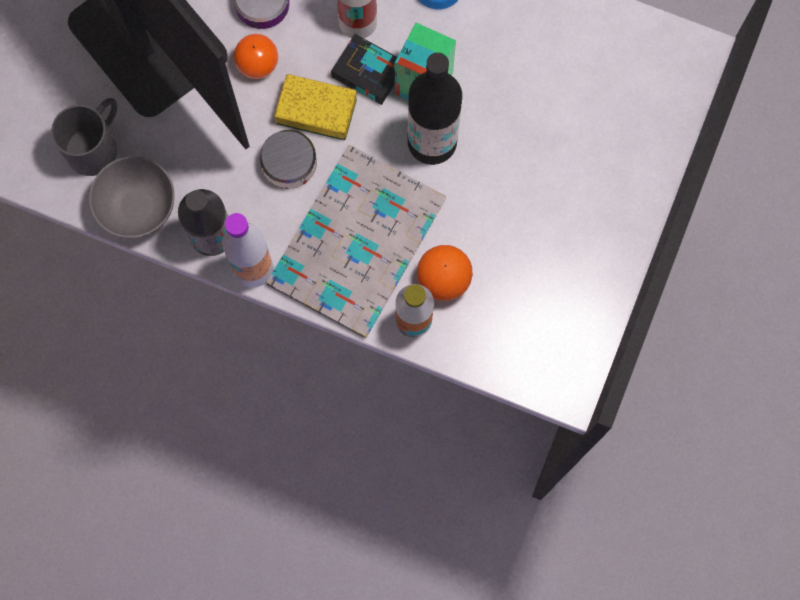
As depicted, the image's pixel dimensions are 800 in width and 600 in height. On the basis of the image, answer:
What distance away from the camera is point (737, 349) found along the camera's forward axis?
2.938m

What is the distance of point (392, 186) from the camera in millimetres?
2143

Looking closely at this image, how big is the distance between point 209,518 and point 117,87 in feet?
3.337

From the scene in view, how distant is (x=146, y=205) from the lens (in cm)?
214.6

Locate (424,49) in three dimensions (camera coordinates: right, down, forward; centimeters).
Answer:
(3.6, -36.6, 207.6)

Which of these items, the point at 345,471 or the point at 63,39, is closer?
the point at 63,39

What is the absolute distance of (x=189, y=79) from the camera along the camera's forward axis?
2.087 meters

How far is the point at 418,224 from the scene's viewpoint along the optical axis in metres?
2.129

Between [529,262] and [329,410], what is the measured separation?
89.3cm

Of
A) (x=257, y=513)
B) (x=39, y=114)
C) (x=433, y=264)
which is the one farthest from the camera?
(x=257, y=513)

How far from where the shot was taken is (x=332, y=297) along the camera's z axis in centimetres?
210.2

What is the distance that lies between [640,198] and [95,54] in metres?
0.865

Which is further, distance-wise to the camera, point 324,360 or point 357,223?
point 324,360

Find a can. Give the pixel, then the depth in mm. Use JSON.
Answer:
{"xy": [288, 159], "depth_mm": 2131}

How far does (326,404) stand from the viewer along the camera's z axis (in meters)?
2.909

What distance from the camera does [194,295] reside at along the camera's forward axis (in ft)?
9.721

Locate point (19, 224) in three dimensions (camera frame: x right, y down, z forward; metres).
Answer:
(-0.802, -0.159, 2.999)

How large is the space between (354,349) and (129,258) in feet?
1.678
